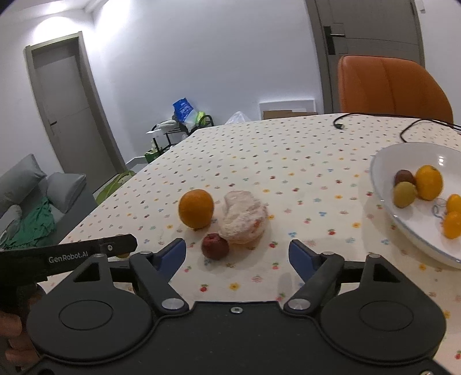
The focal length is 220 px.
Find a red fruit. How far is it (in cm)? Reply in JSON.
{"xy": [215, 246], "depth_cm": 18.9}
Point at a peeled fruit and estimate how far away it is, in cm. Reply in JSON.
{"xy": [245, 217], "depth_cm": 20.6}
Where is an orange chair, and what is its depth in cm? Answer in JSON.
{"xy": [392, 86], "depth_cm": 50.4}
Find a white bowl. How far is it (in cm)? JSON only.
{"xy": [383, 185], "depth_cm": 18.6}
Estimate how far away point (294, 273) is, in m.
0.164
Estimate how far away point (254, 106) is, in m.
1.739
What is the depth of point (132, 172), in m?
2.508
